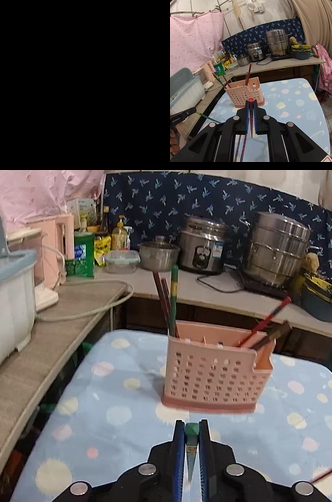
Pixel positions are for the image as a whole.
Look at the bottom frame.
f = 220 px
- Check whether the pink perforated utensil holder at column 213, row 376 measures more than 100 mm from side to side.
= yes
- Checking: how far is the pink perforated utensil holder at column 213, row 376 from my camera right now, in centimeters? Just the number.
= 36.3
